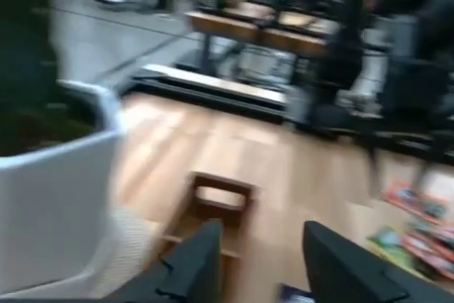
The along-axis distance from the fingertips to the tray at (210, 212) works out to 8 inches.
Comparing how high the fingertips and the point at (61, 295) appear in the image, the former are higher.
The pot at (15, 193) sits 6 inches from the gripper's fingertips.
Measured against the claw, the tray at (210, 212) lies left.
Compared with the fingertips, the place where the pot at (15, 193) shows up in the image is higher.
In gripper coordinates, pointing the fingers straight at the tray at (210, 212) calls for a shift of 2 inches left and 4 inches down.
